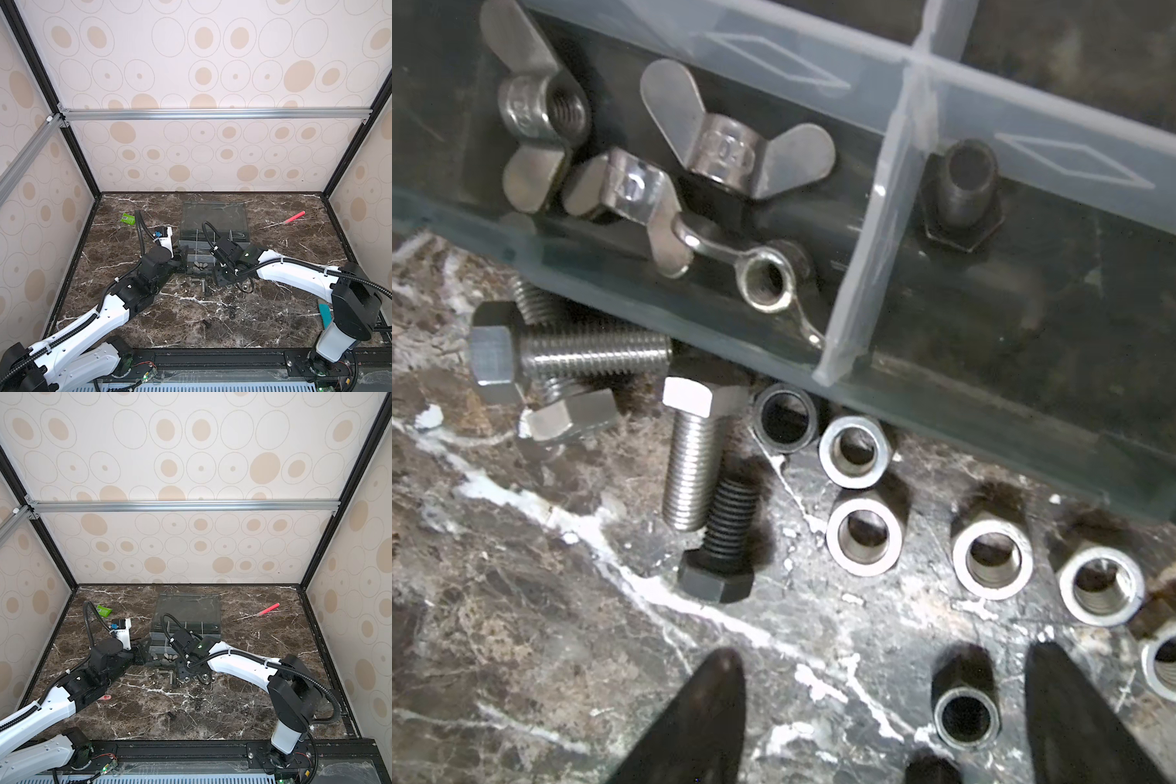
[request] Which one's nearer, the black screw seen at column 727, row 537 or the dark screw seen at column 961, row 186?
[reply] the dark screw
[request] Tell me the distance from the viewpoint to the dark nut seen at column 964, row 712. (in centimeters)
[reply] 16 cm
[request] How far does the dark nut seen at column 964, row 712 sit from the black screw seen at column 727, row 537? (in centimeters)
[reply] 9 cm
